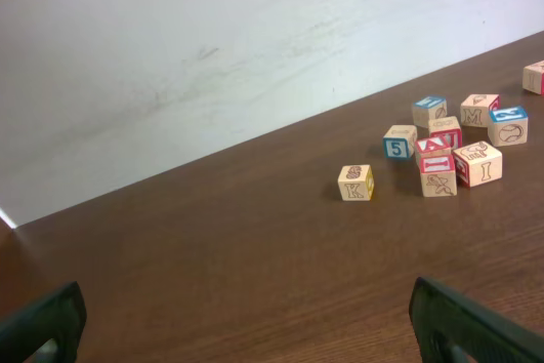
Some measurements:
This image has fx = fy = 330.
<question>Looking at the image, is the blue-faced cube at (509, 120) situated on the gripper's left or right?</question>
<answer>Right, no doubt.</answer>
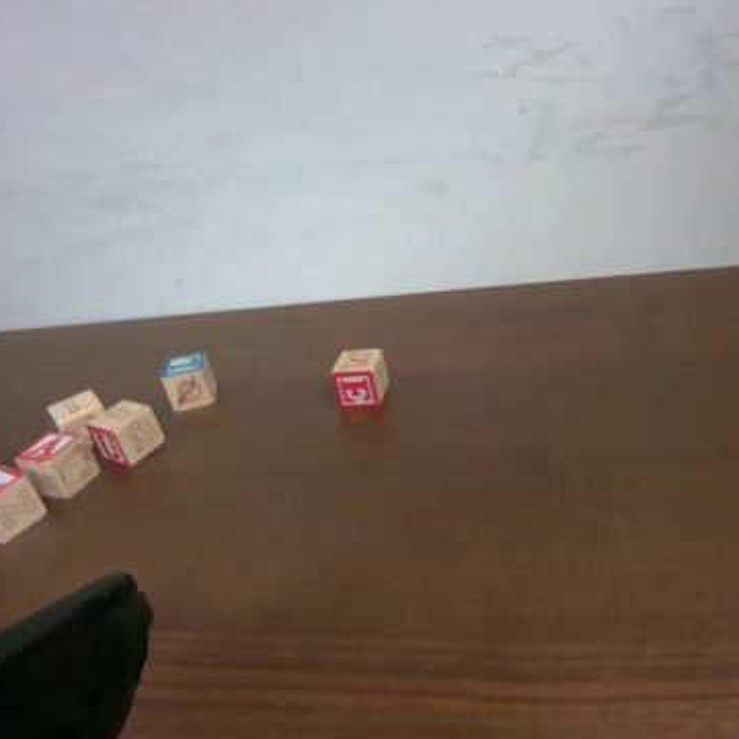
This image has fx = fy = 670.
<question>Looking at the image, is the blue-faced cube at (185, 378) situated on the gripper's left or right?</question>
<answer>Left, no doubt.</answer>
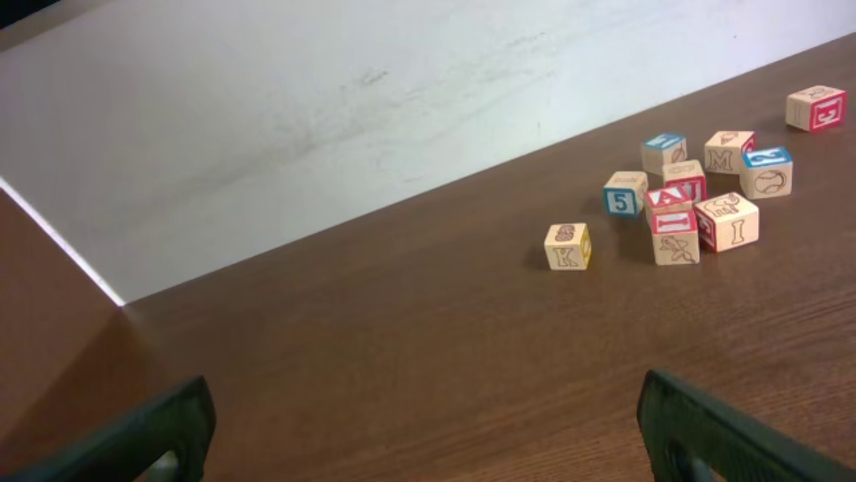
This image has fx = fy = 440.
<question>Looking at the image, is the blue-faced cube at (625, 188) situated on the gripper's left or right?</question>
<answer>Right, no doubt.</answer>
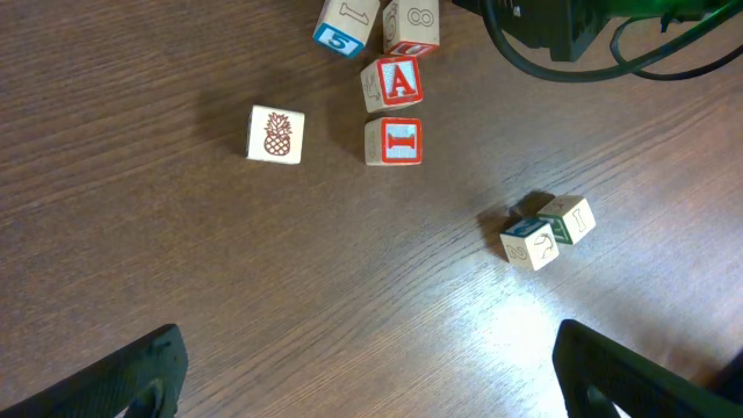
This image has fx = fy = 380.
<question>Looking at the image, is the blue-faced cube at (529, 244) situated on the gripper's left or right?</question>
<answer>Right, no doubt.</answer>
